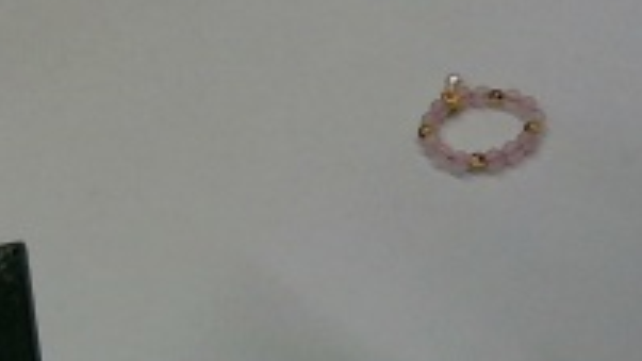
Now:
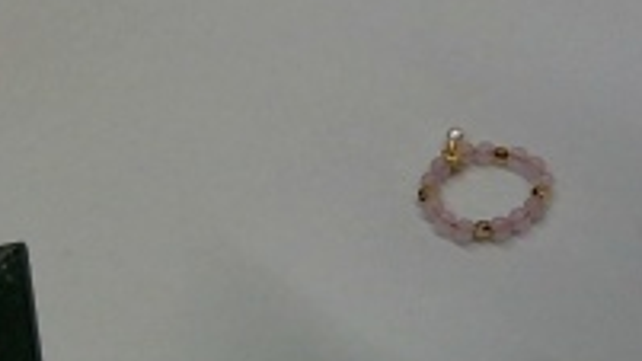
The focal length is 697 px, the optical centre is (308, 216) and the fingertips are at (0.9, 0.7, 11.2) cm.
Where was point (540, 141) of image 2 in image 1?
[532, 83]
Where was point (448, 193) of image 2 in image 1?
[446, 130]
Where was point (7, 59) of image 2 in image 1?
[40, 31]
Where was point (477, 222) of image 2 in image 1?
[472, 154]
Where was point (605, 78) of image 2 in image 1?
[596, 28]
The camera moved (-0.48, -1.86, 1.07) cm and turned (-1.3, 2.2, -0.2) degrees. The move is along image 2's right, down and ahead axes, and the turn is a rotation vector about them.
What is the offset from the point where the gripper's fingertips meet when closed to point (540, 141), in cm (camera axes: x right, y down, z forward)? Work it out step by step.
Same point in image 1: (532, 83)
Lens distortion: small
With the camera's turn undone = (532, 83) rotated by (1.3, -2.2, 0.2) degrees = (504, 69)
Shift in y = 69 - 141 = -72 px
Pixels from centre = 69 - 216 = -147 px
Depth = (focal length * move down - pixels from centre * move ahead) / shift = (697 * (-1.86) - (-147) * 1.07) / (-72) = (-1296.42 - (-157.29)) / (-72) = -1139.13 / (-72) = 15.8 cm
Right of the camera = (x - centre x) * depth / focal length = (540 - 308) * 15.8 / 697 = 5.3 cm
Down from the camera = (y - centre y) * depth / focal length = (141 - 216) * 15.8 / 697 = -1.7 cm
Offset = (right, down, depth) - fingertips = (5.3, -1.7, 15.8) - (0.9, 0.7, 11.2) = (4.4, -2.4, 4.6) cm
Is that point where the fingertips would close? no
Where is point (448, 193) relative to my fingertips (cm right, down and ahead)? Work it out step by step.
Same point in image 1: (446, 130)
Lens distortion: small
With the camera's turn undone = (446, 130) rotated by (1.3, -2.2, 0.2) degrees = (419, 115)
Shift in y = 115 - 193 = -78 px
Pixels from centre = 115 - 216 = -101 px
Depth = (focal length * move down - pixels from centre * move ahead) / shift = (697 * (-1.86) - (-101) * 1.07) / (-78) = (-1296.42 - (-108.07)) / (-78) = -1188.35 / (-78) = 15.2 cm
Right of the camera = (x - centre x) * depth / focal length = (448 - 308) * 15.2 / 697 = 3.1 cm
Down from the camera = (y - centre y) * depth / focal length = (193 - 216) * 15.2 / 697 = -0.5 cm
Offset = (right, down, depth) - fingertips = (3.1, -0.5, 15.2) - (0.9, 0.7, 11.2) = (2.2, -1.2, 4.0) cm
Is that point where the fingertips would close? no
